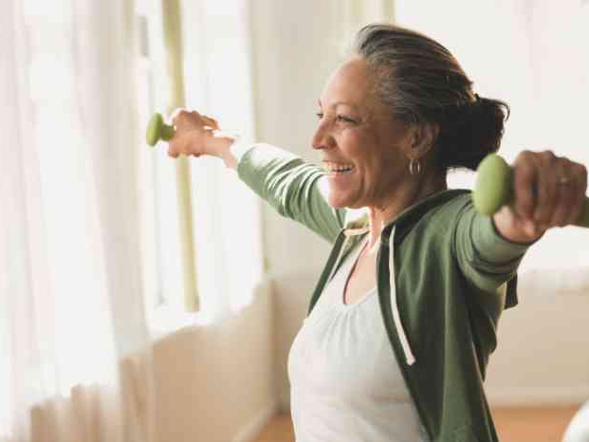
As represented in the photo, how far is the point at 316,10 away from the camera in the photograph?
5148 mm

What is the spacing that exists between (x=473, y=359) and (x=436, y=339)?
2.4 inches

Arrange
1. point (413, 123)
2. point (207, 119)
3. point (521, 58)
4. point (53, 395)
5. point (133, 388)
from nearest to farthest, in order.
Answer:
point (413, 123) < point (207, 119) < point (53, 395) < point (133, 388) < point (521, 58)

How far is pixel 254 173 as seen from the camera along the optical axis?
1871 millimetres

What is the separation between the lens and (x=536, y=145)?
16.4 feet

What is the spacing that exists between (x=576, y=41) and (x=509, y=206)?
458 centimetres

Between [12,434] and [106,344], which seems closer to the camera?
[12,434]

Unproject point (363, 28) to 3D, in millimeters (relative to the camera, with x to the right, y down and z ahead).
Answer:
(112, -311, 1398)

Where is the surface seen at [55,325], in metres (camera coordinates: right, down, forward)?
(-0.69, 0.30, 2.50)

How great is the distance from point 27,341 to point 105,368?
0.43 meters

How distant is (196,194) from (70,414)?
152 centimetres

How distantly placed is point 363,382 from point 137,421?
70.2 inches

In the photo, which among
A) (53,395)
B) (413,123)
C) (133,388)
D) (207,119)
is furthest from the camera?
(133,388)

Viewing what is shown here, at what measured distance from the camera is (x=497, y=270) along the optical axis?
3.34 feet

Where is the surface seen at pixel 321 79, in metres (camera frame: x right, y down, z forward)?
(0.16, -0.85, 5.16)

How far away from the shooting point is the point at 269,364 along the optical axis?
5.04 m

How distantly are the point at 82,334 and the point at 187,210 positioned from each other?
4.07ft

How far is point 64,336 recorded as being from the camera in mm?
2536

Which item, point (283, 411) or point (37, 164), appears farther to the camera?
point (283, 411)

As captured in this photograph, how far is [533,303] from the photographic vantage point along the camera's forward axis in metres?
5.07

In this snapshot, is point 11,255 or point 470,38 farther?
point 470,38

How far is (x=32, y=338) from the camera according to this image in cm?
230

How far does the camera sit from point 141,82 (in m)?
3.74
